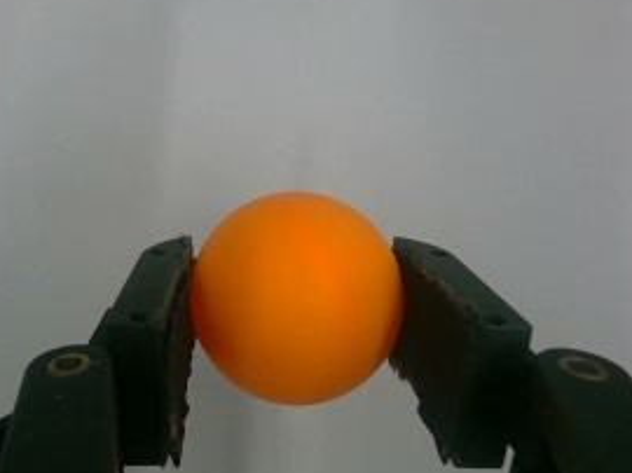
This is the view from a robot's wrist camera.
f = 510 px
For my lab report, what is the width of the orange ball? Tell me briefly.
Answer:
Looks like 3.4 centimeters.
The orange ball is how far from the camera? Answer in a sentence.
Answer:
The orange ball sits about 7.5 centimeters away.
